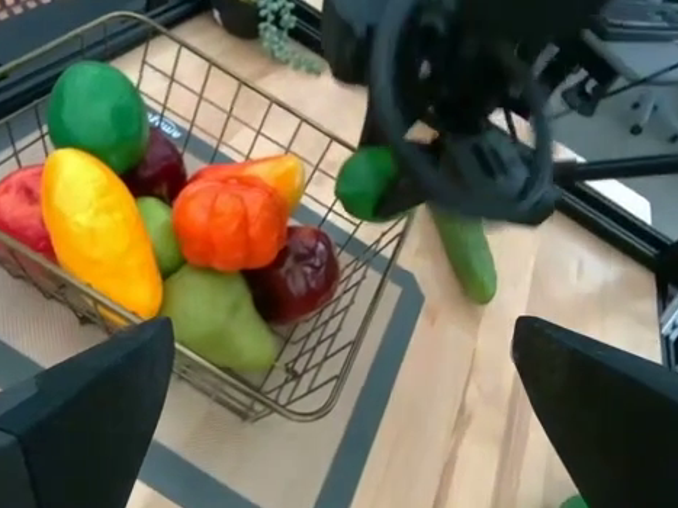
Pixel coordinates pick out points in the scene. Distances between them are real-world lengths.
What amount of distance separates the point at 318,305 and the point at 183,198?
13.1 centimetres

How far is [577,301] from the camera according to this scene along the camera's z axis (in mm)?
586

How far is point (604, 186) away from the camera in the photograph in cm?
76.1

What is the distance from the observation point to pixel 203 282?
309mm

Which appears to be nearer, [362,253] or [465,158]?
[465,158]

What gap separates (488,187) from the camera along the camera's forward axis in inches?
8.49

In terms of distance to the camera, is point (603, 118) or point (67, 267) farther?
point (603, 118)

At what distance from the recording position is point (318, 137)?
0.564 m

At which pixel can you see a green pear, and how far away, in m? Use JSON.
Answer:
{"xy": [214, 318], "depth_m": 0.303}

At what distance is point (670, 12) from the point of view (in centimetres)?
119.3

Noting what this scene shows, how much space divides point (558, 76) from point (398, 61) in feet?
4.669

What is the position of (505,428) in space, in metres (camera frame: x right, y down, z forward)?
(0.150, 0.159, 0.437)

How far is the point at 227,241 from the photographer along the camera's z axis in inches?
11.37

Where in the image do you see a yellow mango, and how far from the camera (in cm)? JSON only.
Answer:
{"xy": [102, 230], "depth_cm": 25.6}

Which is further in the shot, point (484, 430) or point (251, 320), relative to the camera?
point (484, 430)

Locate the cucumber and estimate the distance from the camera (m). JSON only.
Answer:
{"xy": [469, 259], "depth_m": 0.506}

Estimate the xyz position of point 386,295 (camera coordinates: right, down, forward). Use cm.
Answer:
(4.6, 4.1, 46.8)

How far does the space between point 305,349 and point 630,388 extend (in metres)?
0.334

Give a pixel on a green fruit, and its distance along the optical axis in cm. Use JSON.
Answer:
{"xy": [97, 115], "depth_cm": 29.6}

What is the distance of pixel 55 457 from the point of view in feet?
0.202

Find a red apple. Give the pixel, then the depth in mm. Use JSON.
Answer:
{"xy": [18, 209], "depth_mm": 287}

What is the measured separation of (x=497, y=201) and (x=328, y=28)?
11.2 centimetres
